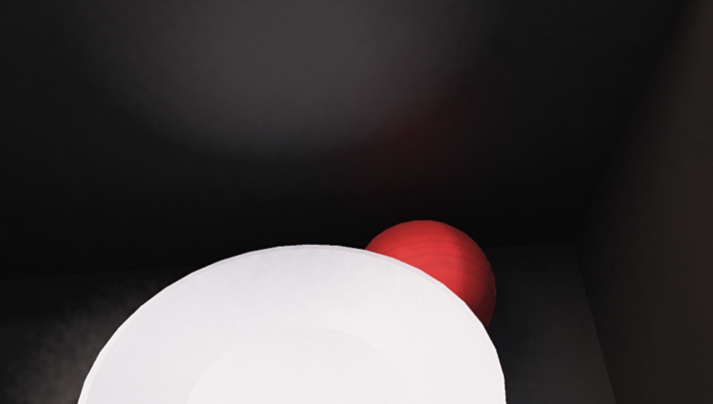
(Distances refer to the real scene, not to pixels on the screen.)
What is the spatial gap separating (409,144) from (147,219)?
149mm

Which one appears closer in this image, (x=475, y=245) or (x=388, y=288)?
(x=388, y=288)

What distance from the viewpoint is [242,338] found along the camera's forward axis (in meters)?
0.322

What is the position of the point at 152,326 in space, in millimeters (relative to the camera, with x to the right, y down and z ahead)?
(-91, 55, 311)

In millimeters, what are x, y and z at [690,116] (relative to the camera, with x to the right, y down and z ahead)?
(132, -34, 276)

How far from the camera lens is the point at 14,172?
33.6cm

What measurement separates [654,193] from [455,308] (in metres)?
0.103

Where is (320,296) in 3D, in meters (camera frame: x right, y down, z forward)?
(-0.017, 0.045, 0.334)

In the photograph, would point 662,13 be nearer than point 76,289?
Yes

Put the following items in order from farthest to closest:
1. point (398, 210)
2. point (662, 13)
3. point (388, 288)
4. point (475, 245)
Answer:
point (398, 210) → point (475, 245) → point (388, 288) → point (662, 13)

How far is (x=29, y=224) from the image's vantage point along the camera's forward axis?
1.227ft

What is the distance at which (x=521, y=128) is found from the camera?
0.333 m

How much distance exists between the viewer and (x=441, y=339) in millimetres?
303

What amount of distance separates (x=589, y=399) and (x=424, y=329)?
4.95 inches

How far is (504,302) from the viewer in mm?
408

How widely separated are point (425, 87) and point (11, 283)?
282 millimetres

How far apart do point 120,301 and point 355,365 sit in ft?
0.572

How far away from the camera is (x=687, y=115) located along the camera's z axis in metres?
0.278

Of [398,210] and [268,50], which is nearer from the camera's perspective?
[268,50]

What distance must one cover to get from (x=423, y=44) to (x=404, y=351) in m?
0.133

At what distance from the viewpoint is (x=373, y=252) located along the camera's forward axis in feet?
1.111

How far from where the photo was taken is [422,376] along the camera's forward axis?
0.973ft

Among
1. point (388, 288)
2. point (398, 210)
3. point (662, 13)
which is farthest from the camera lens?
point (398, 210)
